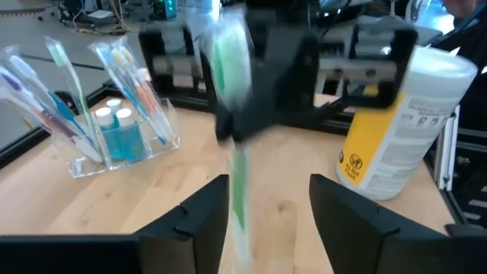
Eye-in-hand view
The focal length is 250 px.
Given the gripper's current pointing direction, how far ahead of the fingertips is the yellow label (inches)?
8.9 inches or so.
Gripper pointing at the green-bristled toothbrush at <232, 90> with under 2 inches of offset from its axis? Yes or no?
Yes.
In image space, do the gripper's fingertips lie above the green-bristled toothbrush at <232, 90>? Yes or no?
No.
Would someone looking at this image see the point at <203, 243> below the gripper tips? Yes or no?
Yes.
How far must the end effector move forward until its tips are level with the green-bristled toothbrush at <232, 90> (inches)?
Estimated 0.9 inches.
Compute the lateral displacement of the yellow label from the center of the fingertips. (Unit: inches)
Should be 6.3 inches right.
